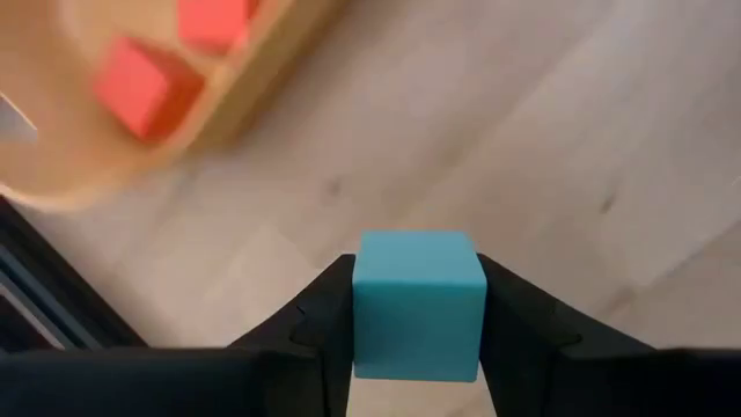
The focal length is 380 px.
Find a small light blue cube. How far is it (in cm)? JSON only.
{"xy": [418, 273], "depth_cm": 8.7}
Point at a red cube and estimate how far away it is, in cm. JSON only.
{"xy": [147, 82], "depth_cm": 15.4}
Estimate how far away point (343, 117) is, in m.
0.171
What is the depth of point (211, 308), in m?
0.202
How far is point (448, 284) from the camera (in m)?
0.084
